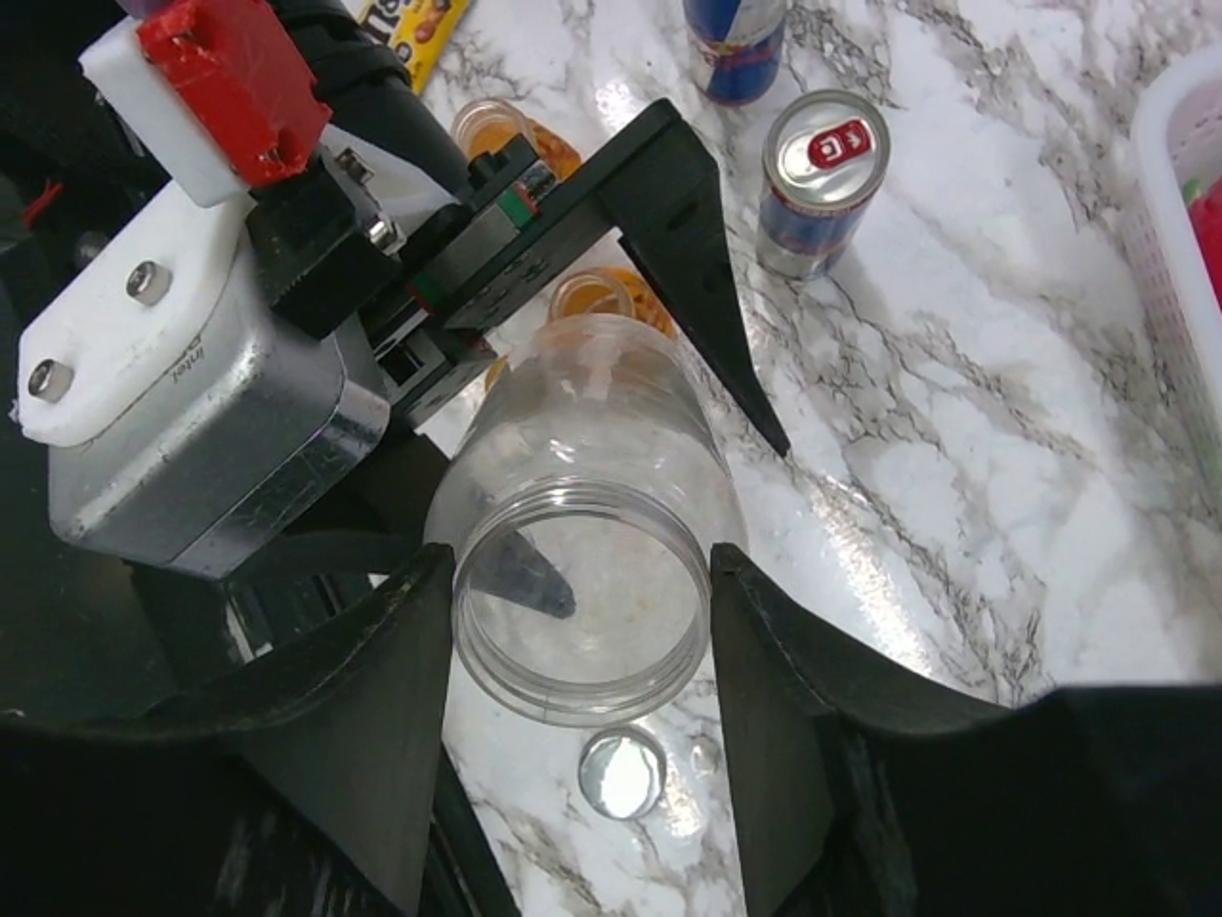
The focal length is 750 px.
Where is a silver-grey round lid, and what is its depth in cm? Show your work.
Position in the image: (621, 772)
Endpoints: (579, 773), (663, 773)
Size in pixels = 663 - 579 = 84 px
Actual size: about 5.3 cm
Depth = focal length * actual size / size in pixels = 750 * 5.3 / 84 = 47.3 cm
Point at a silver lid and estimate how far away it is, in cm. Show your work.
Position in the image: (833, 176)
Endpoints: (764, 149), (888, 149)
Size in pixels = 888 - 764 = 124 px
Actual size: about 5.0 cm
Depth = focal length * actual size / size in pixels = 750 * 5.0 / 124 = 30.2 cm
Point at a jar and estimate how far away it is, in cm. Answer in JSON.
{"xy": [583, 505], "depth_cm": 14.1}
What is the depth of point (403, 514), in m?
0.197
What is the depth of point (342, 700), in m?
0.083
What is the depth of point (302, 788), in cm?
7.2
